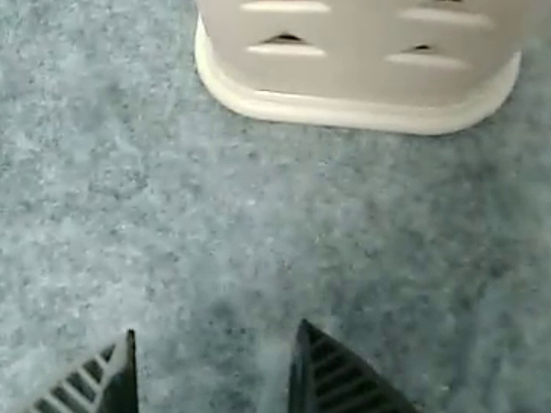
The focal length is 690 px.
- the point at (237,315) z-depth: 12 cm.
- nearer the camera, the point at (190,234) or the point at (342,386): The point at (342,386).
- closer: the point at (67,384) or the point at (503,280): The point at (67,384).
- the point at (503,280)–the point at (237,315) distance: 4 cm.
